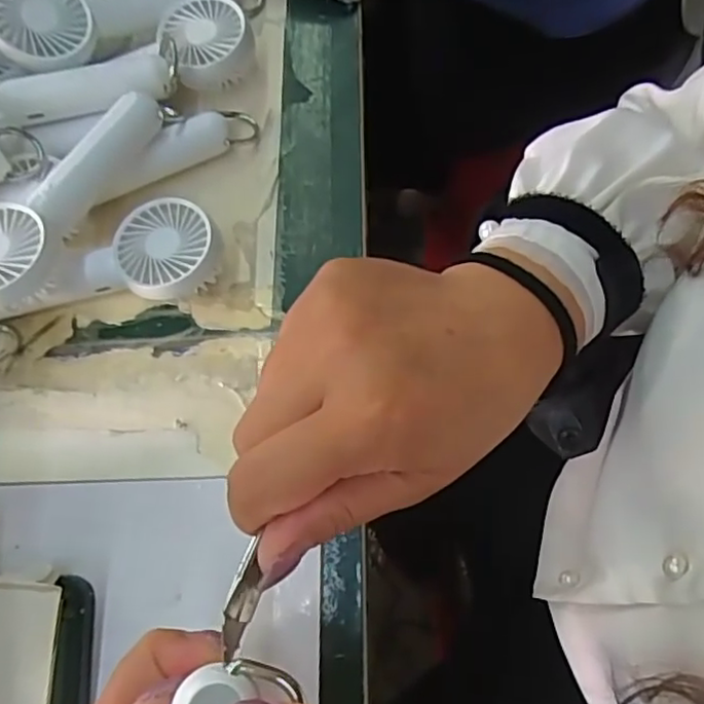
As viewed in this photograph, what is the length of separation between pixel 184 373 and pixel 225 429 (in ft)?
0.136

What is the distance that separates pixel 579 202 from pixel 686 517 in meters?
0.134

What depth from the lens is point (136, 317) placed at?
383mm

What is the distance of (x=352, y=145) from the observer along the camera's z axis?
41.1 centimetres

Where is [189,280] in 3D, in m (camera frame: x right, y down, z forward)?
(-0.086, -0.038, 0.357)

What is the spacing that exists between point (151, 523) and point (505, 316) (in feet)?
0.740

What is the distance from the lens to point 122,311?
0.385 meters

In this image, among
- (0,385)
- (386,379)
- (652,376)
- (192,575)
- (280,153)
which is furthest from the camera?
(280,153)

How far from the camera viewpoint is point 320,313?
8.04 inches

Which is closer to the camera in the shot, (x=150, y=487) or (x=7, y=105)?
(x=150, y=487)

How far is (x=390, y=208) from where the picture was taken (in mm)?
1046

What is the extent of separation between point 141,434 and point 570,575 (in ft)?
0.762

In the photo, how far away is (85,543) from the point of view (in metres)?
0.345

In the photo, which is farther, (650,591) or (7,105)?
(7,105)

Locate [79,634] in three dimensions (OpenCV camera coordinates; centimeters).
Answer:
(-13.1, 13.7, 31.8)

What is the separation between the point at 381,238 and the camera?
1089mm

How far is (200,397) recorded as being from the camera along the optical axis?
0.362m

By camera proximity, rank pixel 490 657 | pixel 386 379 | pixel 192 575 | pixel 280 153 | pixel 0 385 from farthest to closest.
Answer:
pixel 490 657
pixel 280 153
pixel 0 385
pixel 192 575
pixel 386 379

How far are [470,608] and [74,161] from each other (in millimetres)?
416

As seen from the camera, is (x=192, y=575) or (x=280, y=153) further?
(x=280, y=153)

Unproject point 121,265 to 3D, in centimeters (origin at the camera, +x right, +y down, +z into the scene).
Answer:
(-12.3, -4.6, 36.2)

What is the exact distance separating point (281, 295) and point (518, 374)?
0.197 meters

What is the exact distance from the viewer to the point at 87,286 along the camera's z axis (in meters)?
0.370
